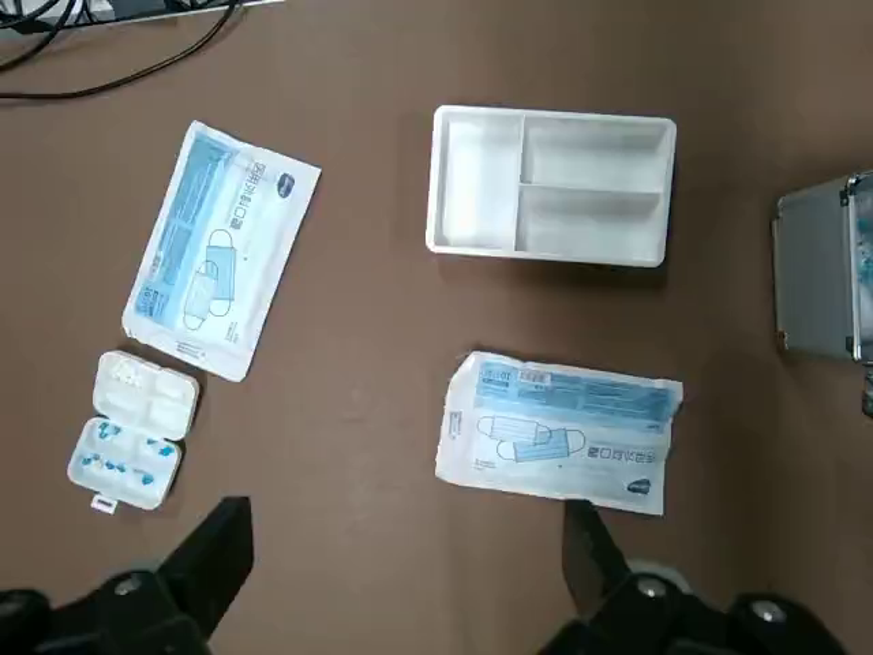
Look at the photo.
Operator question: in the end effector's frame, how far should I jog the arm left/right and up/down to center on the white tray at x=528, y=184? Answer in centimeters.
right 9.3 centimeters, up 15.4 centimeters
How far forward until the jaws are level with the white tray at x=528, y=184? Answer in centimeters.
about 40.7 centimeters
